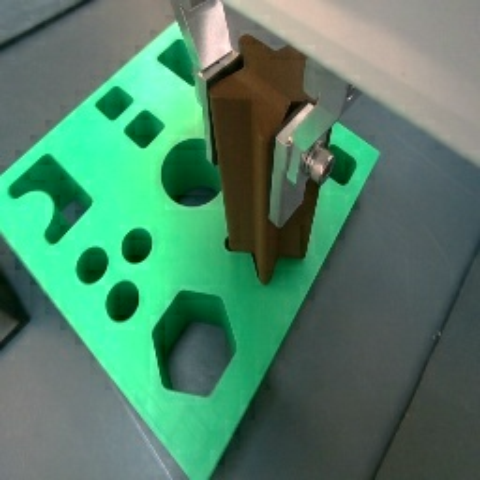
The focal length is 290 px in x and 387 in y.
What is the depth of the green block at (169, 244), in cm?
21.5
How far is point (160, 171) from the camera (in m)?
0.233
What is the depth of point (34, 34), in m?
0.375
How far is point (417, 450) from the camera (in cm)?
19.4
